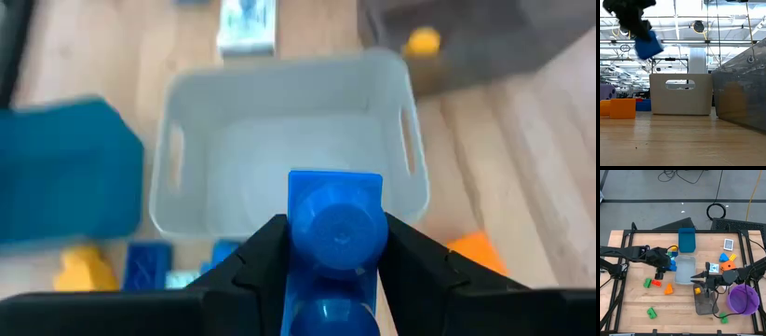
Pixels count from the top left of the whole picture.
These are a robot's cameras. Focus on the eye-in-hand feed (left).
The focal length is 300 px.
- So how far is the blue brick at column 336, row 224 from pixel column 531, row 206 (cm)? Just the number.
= 27
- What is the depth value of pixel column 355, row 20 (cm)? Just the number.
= 35
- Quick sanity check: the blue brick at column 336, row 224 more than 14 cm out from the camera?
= No.
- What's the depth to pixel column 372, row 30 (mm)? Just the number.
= 279
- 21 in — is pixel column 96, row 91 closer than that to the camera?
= Yes.
